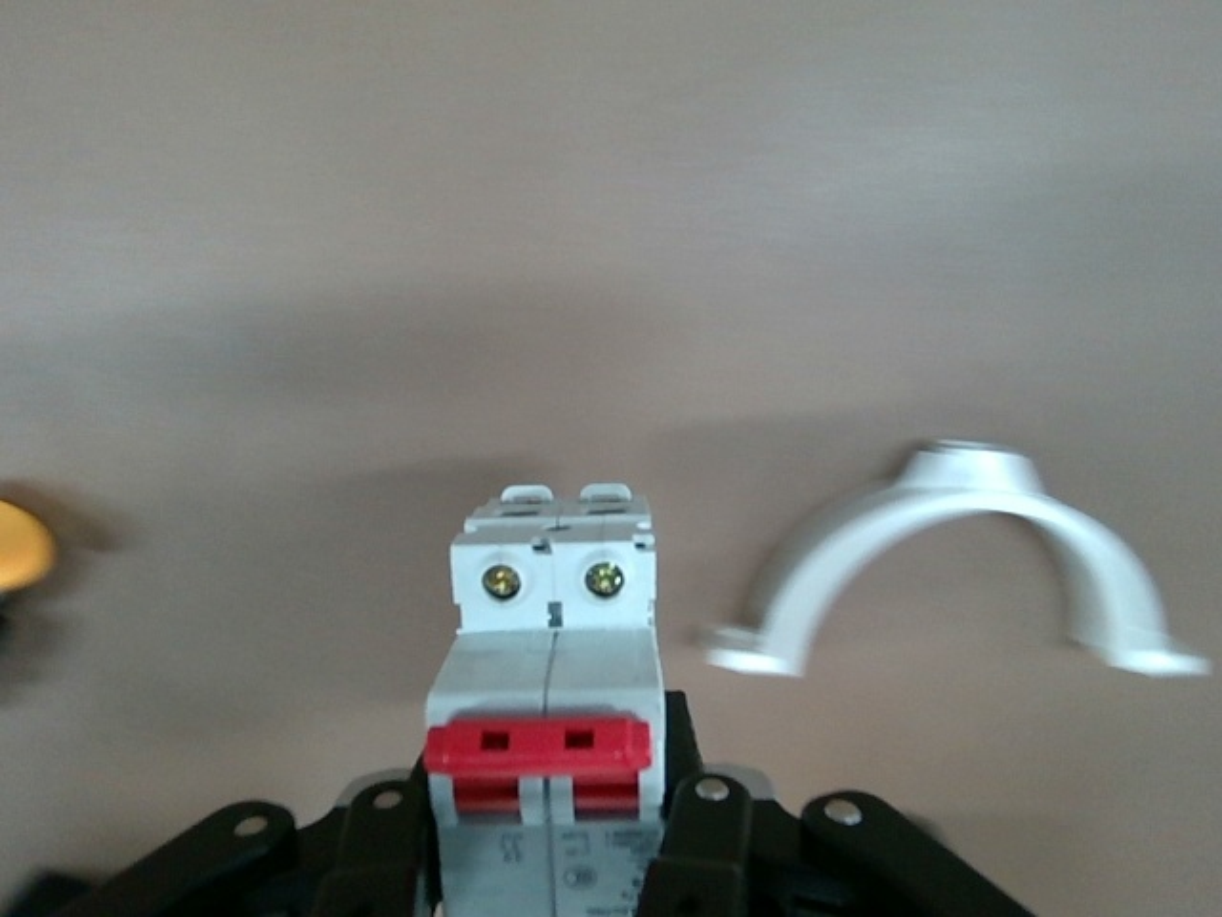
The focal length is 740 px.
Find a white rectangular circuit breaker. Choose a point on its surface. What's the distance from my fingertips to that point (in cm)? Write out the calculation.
Where the fingertips would meet: pixel (567, 730), depth: about 16.4 cm
White rectangular circuit breaker: pixel (554, 681), depth: about 11.8 cm
Forward = object depth - fingertip depth = 11.8 - 16.4 = -4.6 cm
Right of the fingertips: about 0.1 cm
Down from the fingertips: about -2.5 cm
Total distance = sqrt(forward^2 + right^2 + down^2) = sqrt((-4.6)^2 + 0.1^2 + (-2.5)^2) = 5.2 cm
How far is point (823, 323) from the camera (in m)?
0.223
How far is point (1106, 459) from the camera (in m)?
0.236
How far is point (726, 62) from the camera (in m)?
0.205
